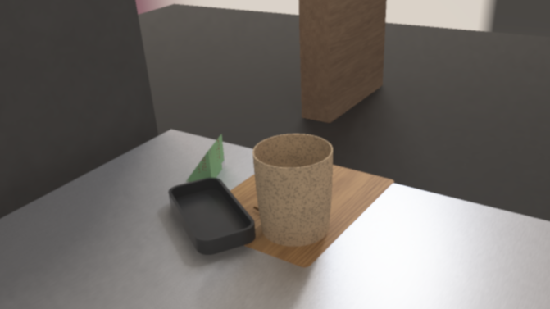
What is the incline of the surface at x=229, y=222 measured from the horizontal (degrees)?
0
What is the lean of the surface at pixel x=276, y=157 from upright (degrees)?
1
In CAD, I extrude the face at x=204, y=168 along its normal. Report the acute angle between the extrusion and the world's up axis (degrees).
90
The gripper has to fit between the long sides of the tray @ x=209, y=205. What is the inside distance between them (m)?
0.099
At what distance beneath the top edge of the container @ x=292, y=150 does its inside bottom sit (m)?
0.153
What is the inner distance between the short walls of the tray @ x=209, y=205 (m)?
0.209
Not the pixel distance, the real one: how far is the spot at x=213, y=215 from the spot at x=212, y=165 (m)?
0.156
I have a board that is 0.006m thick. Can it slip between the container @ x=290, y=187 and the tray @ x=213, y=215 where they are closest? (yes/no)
yes
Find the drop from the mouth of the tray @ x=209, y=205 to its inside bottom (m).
0.024
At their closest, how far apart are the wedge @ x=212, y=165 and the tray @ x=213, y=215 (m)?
0.030
